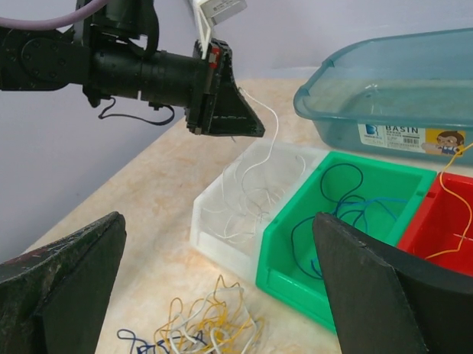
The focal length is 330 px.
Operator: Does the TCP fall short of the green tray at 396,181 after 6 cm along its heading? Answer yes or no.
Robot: yes
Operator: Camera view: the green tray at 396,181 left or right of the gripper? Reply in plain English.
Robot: To grasp the green tray at 396,181, the jaws have to slide right.
